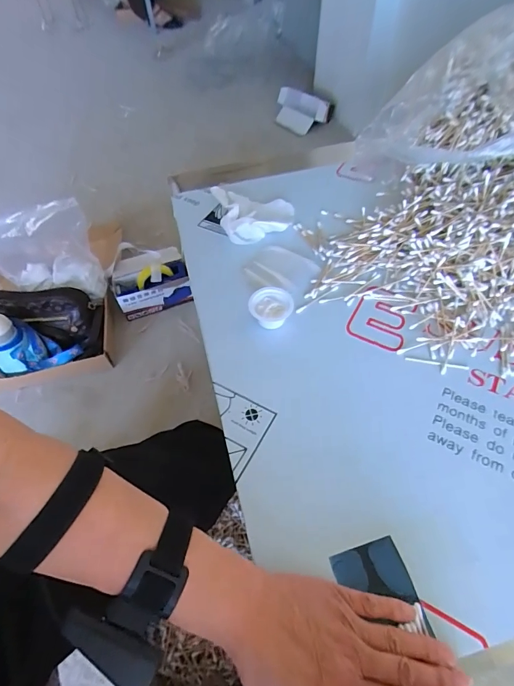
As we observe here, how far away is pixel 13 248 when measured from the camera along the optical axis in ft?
2.904

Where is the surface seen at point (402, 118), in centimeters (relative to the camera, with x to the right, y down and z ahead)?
(21.0, -32.5, 54.1)

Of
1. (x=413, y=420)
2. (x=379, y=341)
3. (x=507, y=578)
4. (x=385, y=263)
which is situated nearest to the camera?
(x=507, y=578)

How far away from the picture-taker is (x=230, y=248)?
565mm

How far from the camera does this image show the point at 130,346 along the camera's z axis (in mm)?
1009

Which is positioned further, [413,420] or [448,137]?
[448,137]

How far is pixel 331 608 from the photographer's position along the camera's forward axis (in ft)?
0.931

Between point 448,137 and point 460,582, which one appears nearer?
point 460,582

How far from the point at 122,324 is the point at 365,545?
2.863ft

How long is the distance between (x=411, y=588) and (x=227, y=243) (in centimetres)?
47.3

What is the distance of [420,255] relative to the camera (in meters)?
0.480

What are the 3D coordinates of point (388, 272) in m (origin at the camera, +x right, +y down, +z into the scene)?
(0.178, -0.095, 0.507)

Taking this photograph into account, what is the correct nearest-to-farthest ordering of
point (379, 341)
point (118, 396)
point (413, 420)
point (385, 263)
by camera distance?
point (413, 420) → point (379, 341) → point (385, 263) → point (118, 396)

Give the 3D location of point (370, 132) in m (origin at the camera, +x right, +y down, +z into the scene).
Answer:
(0.174, -0.321, 0.572)

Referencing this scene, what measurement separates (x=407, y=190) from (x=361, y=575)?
516 millimetres

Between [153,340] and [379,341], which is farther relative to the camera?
[153,340]

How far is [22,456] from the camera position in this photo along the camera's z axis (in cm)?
23.0

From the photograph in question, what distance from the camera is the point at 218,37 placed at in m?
1.989

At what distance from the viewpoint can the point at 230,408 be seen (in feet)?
1.355

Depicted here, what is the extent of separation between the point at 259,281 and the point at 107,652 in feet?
1.333

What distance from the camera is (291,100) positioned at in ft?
5.600

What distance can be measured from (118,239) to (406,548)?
51.52 inches

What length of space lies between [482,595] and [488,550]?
3.7 centimetres
